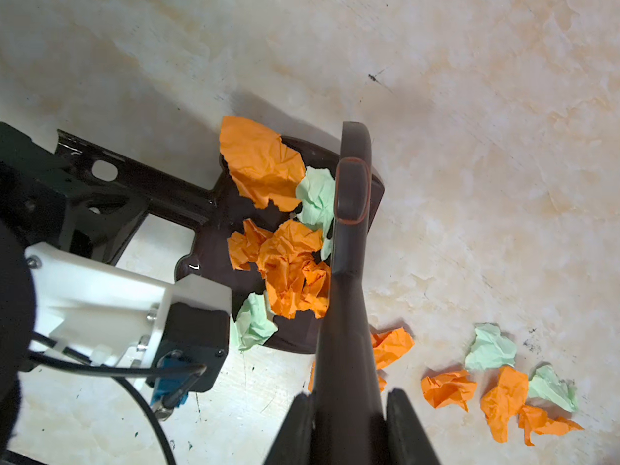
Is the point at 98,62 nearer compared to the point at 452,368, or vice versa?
the point at 98,62

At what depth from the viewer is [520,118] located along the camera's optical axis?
332 millimetres

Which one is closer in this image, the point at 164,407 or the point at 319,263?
the point at 164,407

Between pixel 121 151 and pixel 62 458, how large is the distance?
24.1 centimetres

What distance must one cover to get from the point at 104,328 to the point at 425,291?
272 mm

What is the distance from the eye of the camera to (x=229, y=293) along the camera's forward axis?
19.8 centimetres

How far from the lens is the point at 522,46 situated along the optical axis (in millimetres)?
325

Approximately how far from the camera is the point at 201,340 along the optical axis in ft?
0.56

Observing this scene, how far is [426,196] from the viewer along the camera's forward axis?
32.6cm

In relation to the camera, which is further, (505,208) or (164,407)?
(505,208)

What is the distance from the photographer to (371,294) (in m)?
0.33

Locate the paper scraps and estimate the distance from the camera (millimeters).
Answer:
[289,266], 279 millimeters

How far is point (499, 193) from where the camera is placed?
0.34 meters

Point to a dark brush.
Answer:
(351, 204)

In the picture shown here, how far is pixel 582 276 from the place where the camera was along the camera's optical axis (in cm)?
35.9

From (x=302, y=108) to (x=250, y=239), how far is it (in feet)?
0.40

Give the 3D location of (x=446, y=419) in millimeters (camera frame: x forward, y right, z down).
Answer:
(351, 148, 188)

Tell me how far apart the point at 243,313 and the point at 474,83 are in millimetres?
306

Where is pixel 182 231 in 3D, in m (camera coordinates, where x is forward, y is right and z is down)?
(0.301, -0.107, -0.001)
